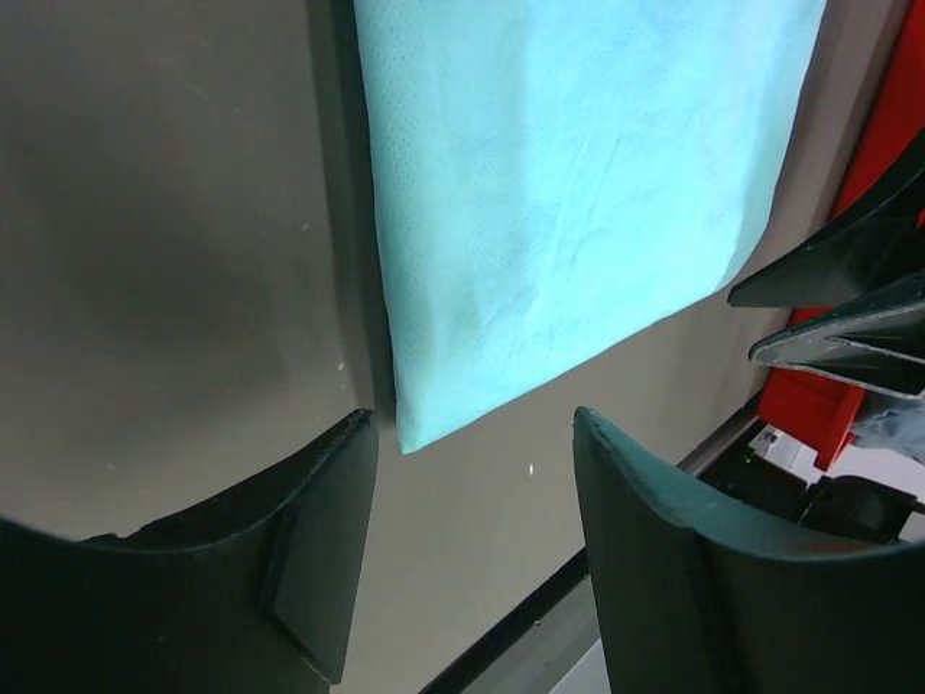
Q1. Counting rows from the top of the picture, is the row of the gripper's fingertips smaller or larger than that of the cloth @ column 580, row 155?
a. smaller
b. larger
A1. b

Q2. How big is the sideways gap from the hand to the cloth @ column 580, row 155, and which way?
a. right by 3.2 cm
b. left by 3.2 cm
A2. a

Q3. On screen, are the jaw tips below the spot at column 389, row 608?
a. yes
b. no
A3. b

